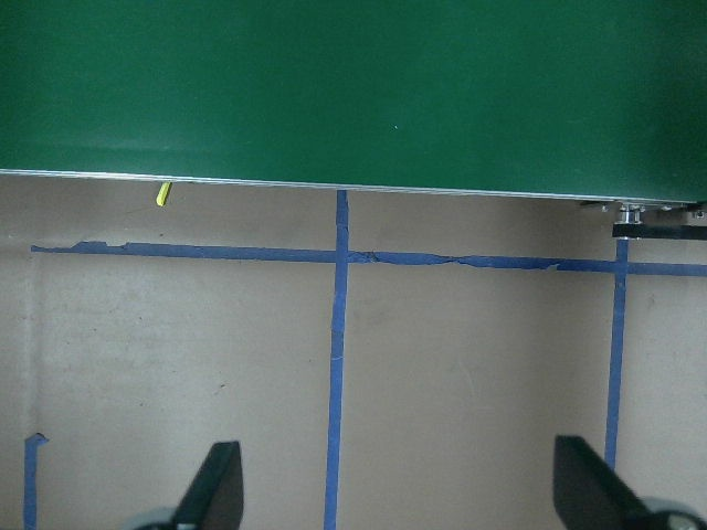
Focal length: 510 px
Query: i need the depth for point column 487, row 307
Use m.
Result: About 0.431 m from the camera.
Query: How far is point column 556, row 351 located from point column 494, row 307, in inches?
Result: They're about 2.6 in apart.
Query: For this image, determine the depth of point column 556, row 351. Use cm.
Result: 43.5 cm, roughly.
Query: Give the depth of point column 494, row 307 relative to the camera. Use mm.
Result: Around 431 mm.
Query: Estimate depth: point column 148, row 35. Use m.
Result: 0.344 m.
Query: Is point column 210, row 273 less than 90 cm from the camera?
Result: Yep
